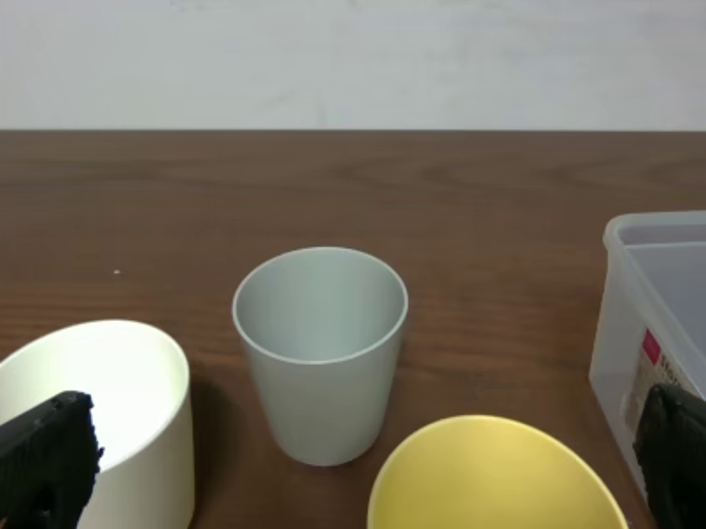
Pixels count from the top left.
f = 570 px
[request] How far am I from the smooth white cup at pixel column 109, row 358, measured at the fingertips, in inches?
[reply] 6.9 inches
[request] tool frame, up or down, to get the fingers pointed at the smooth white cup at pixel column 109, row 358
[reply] Down
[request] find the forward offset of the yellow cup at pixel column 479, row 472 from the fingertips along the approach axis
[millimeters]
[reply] 70 millimeters
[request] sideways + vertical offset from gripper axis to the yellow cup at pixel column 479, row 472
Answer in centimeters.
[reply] Right by 4.4 centimeters / down by 9.8 centimeters
